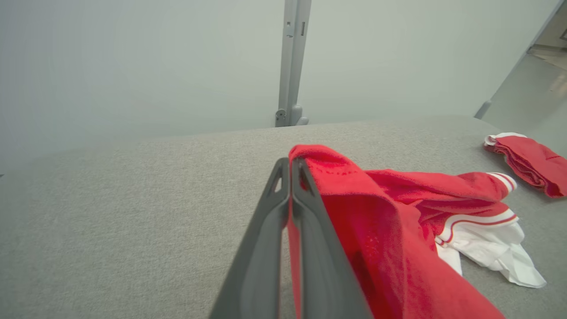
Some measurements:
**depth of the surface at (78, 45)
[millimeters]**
Close to 414 millimeters.

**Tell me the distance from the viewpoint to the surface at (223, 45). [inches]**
I'd estimate 19.4 inches.

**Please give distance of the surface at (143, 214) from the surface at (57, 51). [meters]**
About 0.426 meters, straight-line.

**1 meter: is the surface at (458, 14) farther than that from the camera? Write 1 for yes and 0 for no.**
0

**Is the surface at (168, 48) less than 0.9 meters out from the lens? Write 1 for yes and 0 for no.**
1

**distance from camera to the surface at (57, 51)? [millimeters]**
I'd estimate 408 millimeters.

